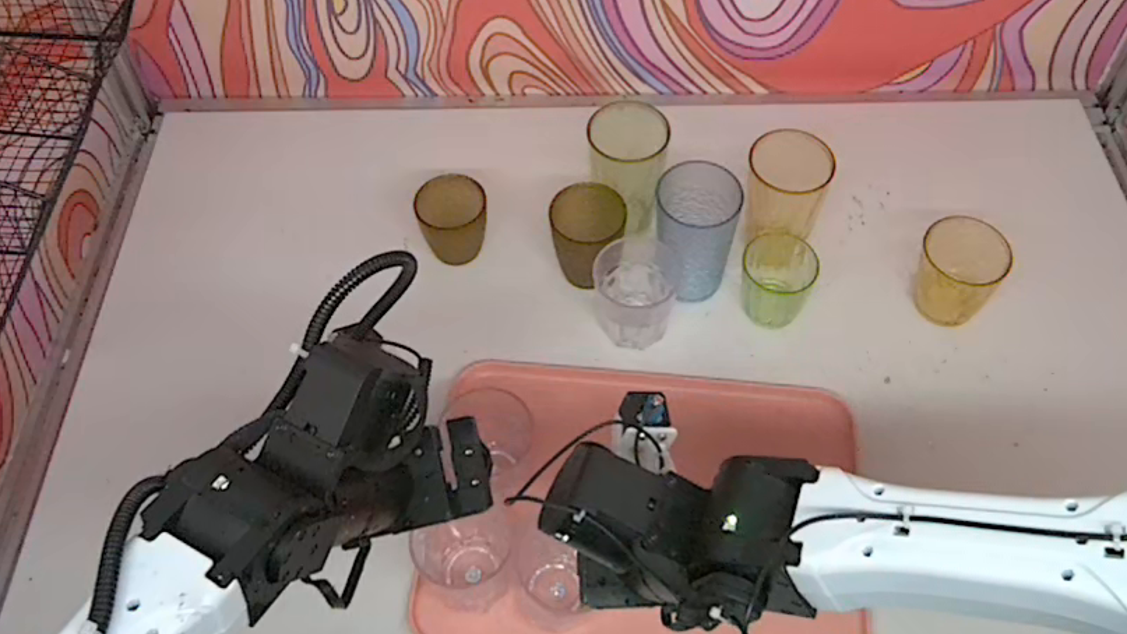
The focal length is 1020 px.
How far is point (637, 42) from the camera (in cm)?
121.2
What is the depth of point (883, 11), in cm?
118.0
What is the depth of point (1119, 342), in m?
1.035
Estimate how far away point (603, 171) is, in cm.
102.3
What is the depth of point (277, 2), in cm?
116.2
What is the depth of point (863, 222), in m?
1.118
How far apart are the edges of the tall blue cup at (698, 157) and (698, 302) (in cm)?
15.0
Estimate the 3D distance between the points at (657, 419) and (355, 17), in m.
0.652
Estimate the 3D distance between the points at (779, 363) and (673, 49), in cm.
41.3
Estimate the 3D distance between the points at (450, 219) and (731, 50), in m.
0.418
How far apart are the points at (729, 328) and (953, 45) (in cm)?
46.8
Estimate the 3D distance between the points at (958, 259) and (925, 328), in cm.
9.0
